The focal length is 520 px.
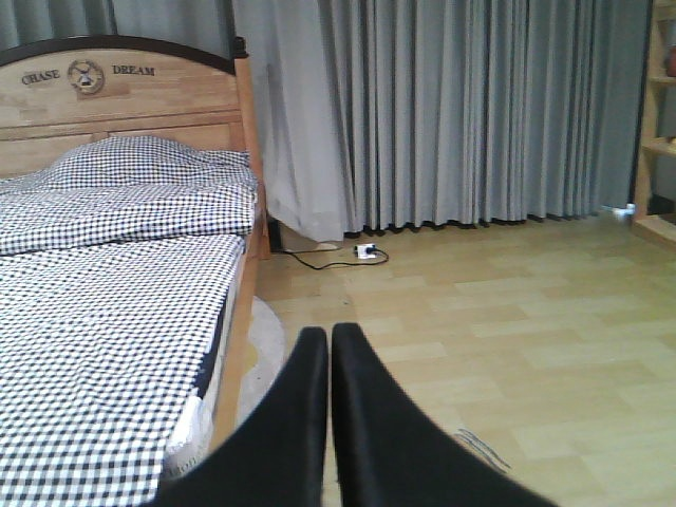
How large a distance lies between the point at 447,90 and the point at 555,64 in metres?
0.58

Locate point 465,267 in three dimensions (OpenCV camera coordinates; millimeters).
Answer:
(673, 183, 2566)

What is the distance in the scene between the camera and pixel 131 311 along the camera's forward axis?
108.6cm

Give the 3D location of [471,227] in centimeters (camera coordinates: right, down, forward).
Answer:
(85.1, -1.6, 310.3)

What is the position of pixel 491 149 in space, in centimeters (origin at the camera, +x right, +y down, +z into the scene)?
(91.7, -45.2, 294.2)

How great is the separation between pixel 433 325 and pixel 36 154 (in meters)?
2.03

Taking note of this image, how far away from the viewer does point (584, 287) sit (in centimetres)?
229.2

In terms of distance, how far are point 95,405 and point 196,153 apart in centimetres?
187.0

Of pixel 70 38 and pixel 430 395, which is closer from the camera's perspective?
pixel 430 395

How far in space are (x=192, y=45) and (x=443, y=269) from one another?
1.64 m

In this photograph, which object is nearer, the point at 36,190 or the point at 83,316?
the point at 83,316

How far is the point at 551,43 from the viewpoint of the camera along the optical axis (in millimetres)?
2802

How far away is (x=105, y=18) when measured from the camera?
8.366 feet

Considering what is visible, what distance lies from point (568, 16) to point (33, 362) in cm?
286.9

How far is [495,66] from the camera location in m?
2.83

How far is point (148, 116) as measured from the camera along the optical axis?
8.363ft

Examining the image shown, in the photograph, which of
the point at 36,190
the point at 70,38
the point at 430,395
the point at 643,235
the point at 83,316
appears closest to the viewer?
the point at 83,316

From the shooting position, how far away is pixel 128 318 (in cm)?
105.6

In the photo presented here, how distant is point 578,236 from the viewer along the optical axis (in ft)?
9.40

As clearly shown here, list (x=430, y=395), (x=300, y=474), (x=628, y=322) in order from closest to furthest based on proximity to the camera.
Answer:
(x=300, y=474), (x=430, y=395), (x=628, y=322)

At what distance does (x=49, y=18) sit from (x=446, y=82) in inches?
78.87

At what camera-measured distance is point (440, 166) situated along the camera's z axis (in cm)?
296.7

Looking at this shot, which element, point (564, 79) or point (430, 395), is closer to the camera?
point (430, 395)
